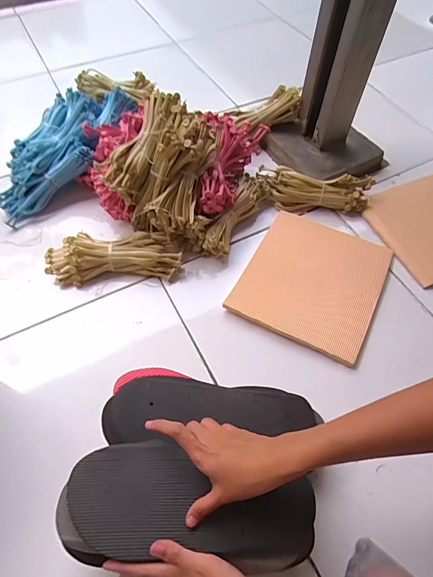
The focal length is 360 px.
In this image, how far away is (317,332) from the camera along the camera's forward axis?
628 millimetres

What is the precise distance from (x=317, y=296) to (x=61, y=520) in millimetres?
497

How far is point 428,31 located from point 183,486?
132.0 cm

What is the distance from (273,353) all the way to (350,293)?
0.188 metres

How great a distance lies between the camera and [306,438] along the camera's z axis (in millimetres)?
334

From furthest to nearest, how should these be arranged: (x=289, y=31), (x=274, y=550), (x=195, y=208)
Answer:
(x=289, y=31), (x=195, y=208), (x=274, y=550)

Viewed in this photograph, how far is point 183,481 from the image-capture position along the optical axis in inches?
15.41

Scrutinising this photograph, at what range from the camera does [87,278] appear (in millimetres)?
657

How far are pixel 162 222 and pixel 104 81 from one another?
1.625ft

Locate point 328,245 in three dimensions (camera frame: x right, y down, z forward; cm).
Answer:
(21.8, -8.2, 69.2)

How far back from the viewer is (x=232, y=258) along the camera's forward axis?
0.710m

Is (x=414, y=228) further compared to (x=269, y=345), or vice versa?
(x=414, y=228)

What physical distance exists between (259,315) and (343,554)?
1.179 ft

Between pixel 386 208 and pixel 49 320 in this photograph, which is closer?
pixel 49 320

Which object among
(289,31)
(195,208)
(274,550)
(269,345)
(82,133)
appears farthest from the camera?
(289,31)

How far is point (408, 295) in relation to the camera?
0.633 meters

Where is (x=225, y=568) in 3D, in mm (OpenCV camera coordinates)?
(9, 263, 333)

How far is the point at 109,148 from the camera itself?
70.6cm

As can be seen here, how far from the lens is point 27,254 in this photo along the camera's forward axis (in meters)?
0.702

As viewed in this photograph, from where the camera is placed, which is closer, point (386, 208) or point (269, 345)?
point (269, 345)

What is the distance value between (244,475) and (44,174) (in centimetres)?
66.4

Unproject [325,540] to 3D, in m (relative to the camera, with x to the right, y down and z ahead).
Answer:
(0.146, 0.338, 0.472)

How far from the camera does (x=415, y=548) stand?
45.7cm
